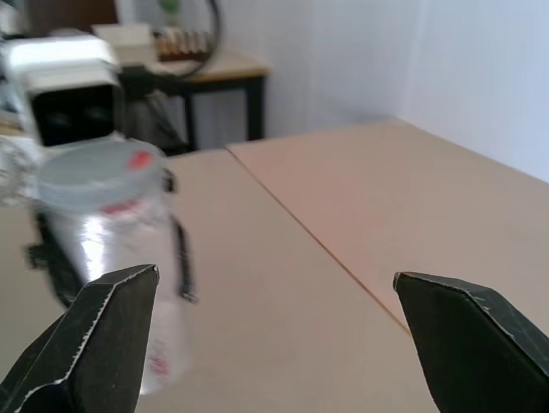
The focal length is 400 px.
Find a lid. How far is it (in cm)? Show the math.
Location: (92, 176)
Edge pixels: (39, 194), (163, 154)
Size in the image = sqrt((163 - 39)**2 + (194 - 154)**2) = 130 px
True size ~ 5.0 cm
Distance = focal length * true size / size in the image = 400 * 5.0 / 130 = 15.4 cm
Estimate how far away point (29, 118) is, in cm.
18.4
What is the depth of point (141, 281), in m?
0.092
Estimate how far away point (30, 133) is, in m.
0.196
